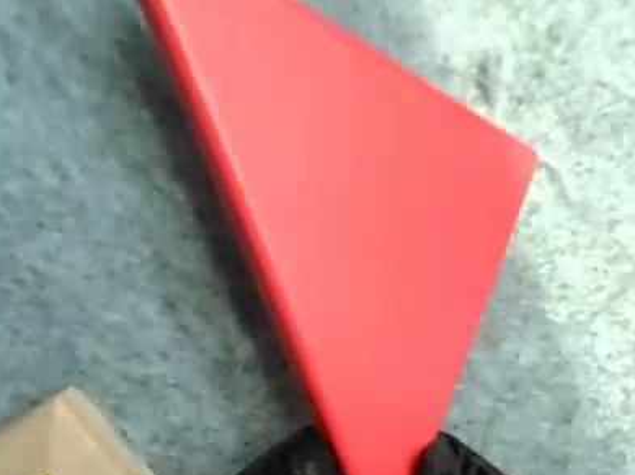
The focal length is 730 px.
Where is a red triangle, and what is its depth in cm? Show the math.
Pixel: (374, 196)
Edges: (244, 240), (502, 131)
Size in the image = √((502 - 244)² + (240 - 131)²) = 280 px
Actual size ≈ 4.2 cm
Distance = focal length × actual size / size in the image = 730 × 4.2 / 280 = 10.9 cm
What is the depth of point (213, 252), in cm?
12.4
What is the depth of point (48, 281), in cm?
12.2
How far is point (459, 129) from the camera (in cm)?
10.5
